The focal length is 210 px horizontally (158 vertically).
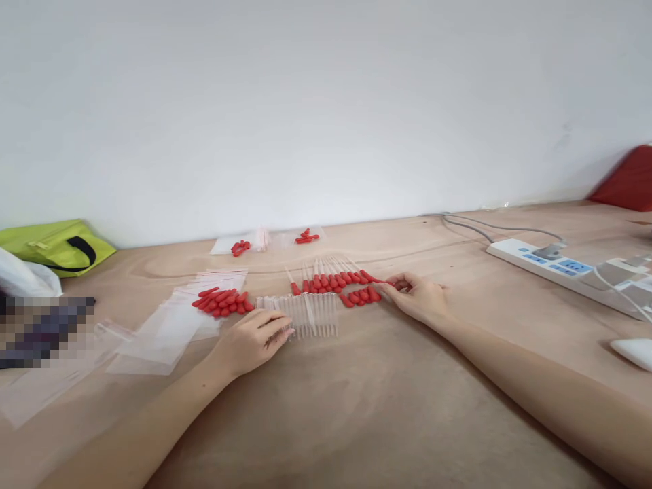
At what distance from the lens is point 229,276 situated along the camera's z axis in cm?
44.5

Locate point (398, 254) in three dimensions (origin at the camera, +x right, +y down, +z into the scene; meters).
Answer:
(0.163, 0.032, 0.520)

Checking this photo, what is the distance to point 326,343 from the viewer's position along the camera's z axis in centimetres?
31.0

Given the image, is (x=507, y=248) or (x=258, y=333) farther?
(x=507, y=248)

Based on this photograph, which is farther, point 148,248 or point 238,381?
point 148,248

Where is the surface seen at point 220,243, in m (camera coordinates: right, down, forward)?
(-0.299, -0.004, 0.572)

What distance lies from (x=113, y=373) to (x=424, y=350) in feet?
1.424

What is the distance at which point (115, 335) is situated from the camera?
0.313 m

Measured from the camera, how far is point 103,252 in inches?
20.91

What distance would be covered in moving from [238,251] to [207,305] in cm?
21.6

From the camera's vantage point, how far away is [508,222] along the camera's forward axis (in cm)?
65.0

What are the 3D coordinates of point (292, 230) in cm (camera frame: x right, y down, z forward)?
(-10.0, -5.4, 62.1)

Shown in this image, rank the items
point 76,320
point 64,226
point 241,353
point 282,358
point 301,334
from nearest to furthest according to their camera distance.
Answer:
point 241,353 < point 282,358 < point 301,334 < point 76,320 < point 64,226

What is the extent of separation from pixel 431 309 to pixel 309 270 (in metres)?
0.236

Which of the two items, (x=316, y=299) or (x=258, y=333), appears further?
(x=316, y=299)

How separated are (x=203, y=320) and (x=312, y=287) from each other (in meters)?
0.201

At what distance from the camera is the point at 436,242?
56.9 centimetres

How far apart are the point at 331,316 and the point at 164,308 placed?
1.012 ft

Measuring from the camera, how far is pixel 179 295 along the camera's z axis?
1.283 ft

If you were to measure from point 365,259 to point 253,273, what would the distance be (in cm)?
25.5

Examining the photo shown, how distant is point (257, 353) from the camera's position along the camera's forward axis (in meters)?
0.254

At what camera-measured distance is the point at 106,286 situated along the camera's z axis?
1.415 ft

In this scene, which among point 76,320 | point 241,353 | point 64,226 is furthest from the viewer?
point 64,226
